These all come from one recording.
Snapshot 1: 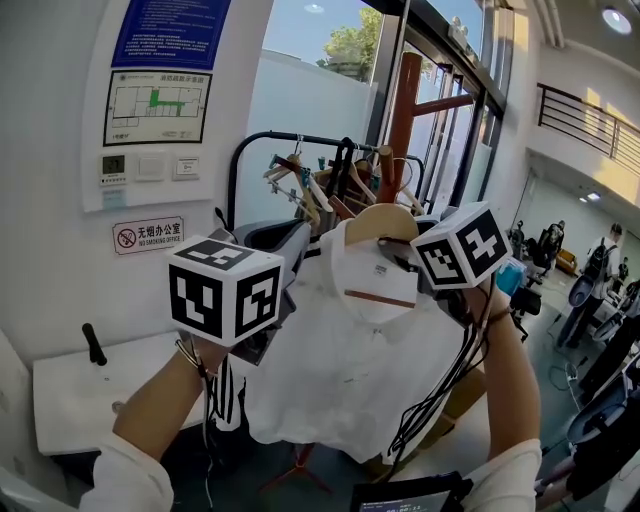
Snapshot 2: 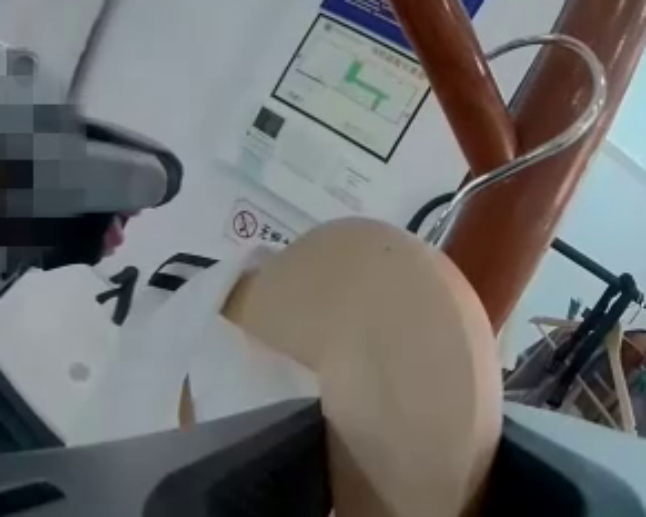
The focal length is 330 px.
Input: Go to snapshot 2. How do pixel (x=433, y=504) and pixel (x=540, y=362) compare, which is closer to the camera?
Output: Comparing pixel (x=433, y=504) with pixel (x=540, y=362), the nearer to the camera is pixel (x=433, y=504).
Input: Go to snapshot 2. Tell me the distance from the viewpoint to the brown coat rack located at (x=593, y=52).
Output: The range from the camera to the brown coat rack located at (x=593, y=52) is 7.4 centimeters.
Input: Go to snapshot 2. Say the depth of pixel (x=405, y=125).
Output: In camera coordinates, pixel (x=405, y=125) has a depth of 60.4 centimeters.
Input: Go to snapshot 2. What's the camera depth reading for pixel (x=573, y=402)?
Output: The depth of pixel (x=573, y=402) is 55.3 centimeters.
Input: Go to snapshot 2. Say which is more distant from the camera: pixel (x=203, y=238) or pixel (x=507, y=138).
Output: Measured from the camera, the farther of pixel (x=203, y=238) and pixel (x=507, y=138) is pixel (x=203, y=238).
